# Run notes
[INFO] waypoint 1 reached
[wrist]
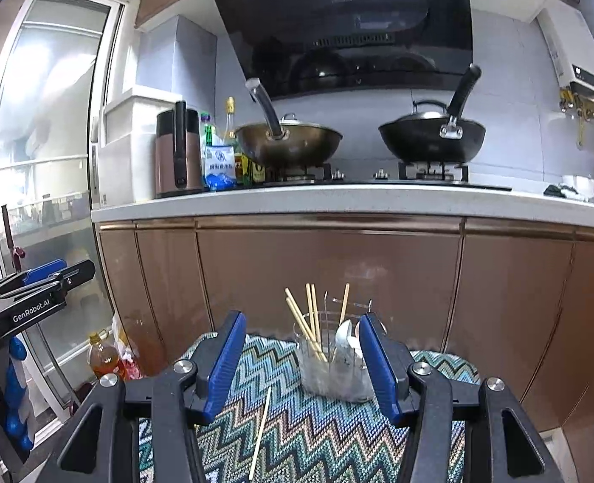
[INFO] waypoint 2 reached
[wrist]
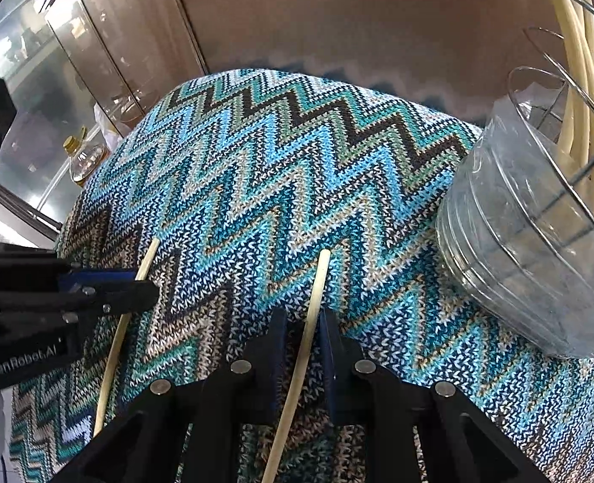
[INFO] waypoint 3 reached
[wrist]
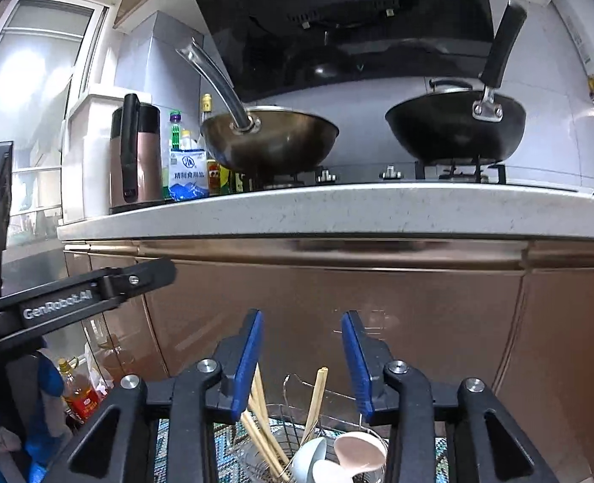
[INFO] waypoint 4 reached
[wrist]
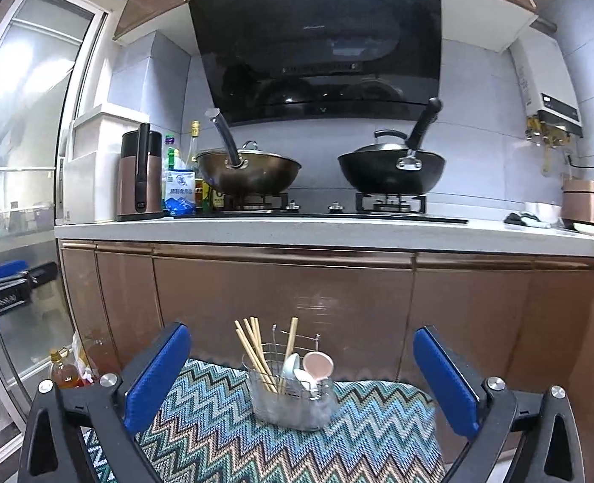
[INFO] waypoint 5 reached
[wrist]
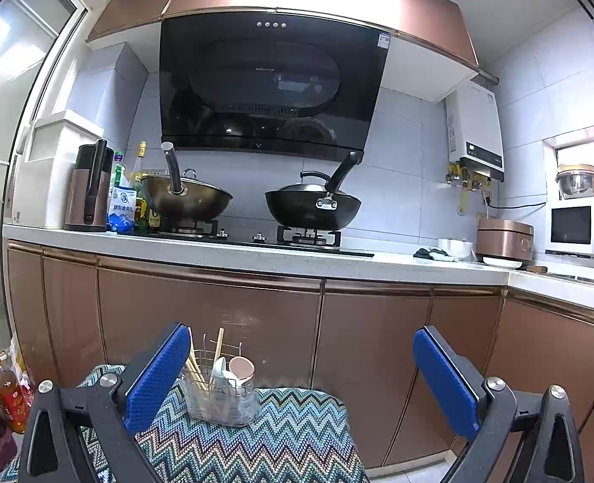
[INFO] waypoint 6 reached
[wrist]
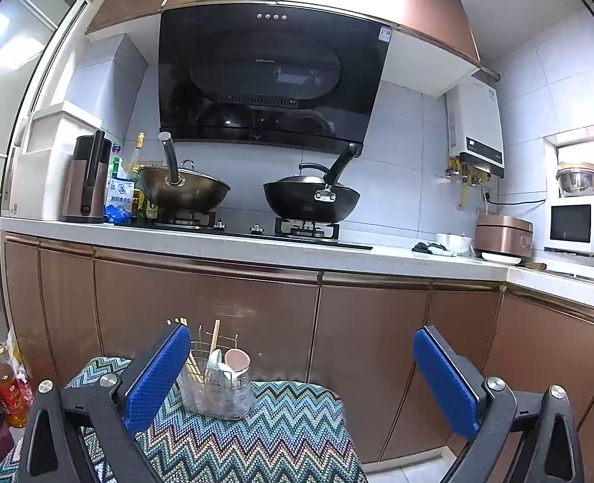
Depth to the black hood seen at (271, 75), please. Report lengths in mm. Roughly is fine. 758 mm
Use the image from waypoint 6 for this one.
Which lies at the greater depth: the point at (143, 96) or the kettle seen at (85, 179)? The point at (143, 96)
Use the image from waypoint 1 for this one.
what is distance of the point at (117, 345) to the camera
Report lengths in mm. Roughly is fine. 873 mm
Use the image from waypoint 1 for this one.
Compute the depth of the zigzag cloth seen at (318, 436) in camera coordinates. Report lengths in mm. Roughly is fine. 312 mm
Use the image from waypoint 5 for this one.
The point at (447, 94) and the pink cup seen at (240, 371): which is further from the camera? The point at (447, 94)
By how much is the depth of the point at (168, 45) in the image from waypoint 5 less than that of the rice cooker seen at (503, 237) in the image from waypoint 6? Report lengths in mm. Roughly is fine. 202 mm
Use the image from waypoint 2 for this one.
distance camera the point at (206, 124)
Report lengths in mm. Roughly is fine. 197 mm
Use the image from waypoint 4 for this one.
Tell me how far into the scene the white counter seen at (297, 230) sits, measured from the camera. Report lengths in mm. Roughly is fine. 469 mm
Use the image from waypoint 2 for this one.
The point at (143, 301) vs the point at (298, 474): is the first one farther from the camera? Yes
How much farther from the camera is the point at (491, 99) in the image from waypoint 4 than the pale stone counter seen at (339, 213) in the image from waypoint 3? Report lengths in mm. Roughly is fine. 550 mm
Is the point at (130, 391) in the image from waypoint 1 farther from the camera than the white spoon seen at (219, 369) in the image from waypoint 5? No
